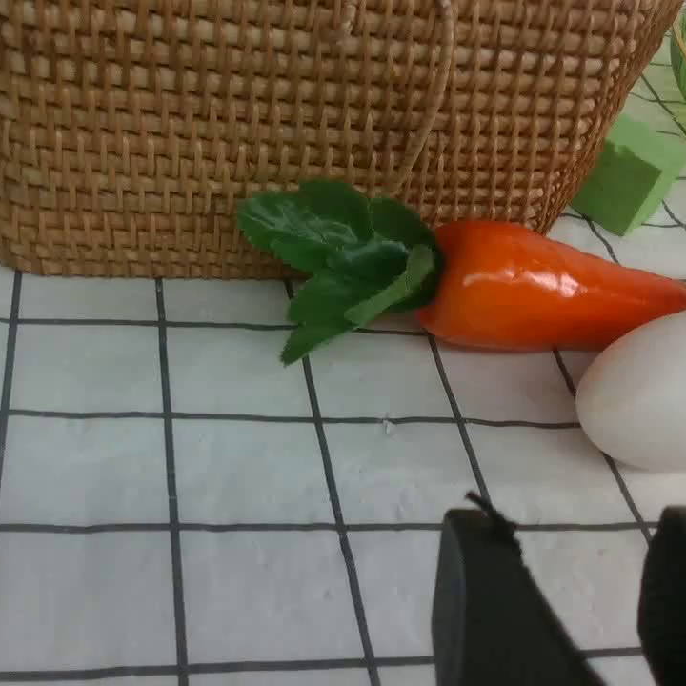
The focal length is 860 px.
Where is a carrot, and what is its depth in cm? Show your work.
Pixel: (531, 296)
Edge pixels: (558, 347), (570, 246)
Apparent span = sqrt((570 - 558)^2 + (347 - 246)^2) = 102 px
Real span ≈ 3.5 cm
Distance from the camera = focal length * real span / apparent span = 860 * 3.5 / 102 = 29.5 cm
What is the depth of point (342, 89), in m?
0.262
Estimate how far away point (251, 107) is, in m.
0.261
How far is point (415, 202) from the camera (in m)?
0.301
